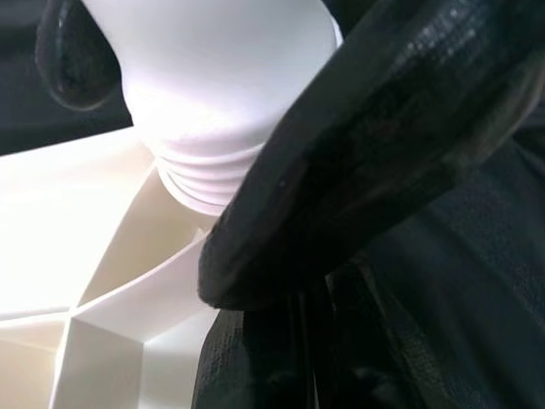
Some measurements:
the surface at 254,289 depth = 6.0 cm
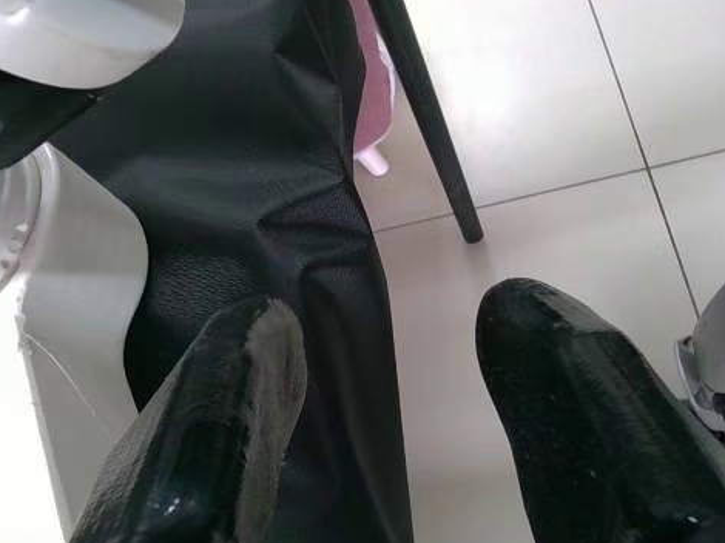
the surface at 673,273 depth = 79.9 cm
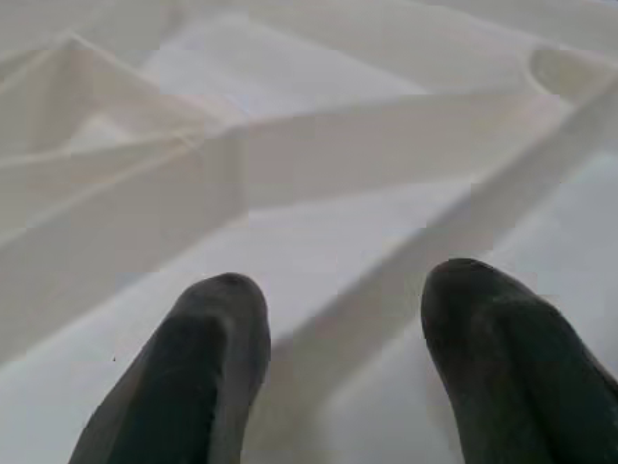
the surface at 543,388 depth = 6.3 cm
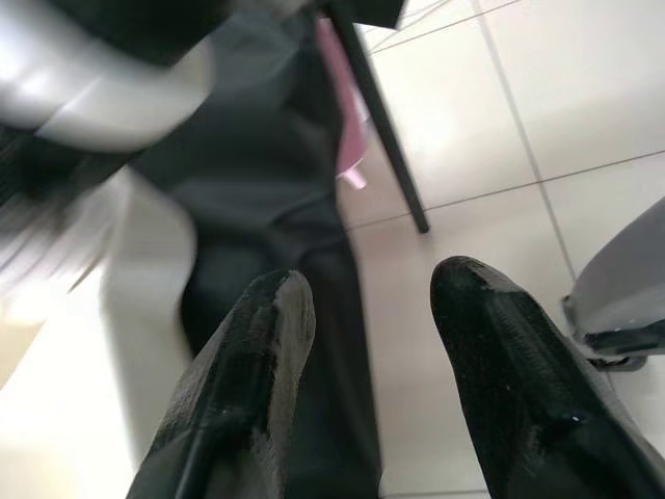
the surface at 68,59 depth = 8.8 cm
